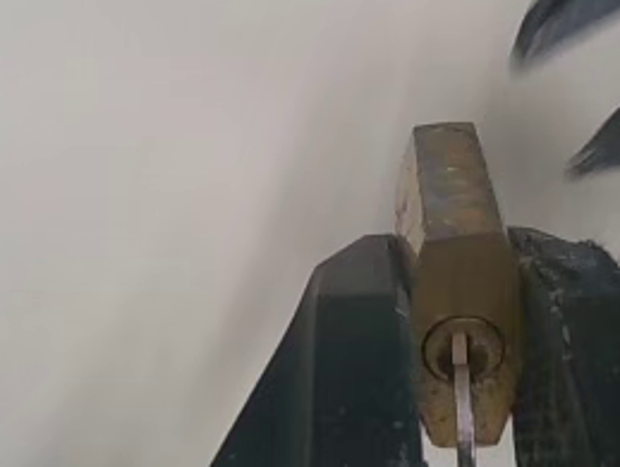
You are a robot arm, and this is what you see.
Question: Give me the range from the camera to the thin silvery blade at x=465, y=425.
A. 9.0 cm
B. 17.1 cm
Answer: A.

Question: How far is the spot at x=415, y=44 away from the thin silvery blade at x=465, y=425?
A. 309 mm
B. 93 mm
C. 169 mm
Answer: A.

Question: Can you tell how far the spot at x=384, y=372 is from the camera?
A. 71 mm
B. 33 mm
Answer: A.

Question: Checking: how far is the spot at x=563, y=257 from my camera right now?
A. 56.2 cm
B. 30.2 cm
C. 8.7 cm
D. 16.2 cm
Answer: C.

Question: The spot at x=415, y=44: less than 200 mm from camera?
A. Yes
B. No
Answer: B.

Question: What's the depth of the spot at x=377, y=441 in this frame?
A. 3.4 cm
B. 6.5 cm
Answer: B.

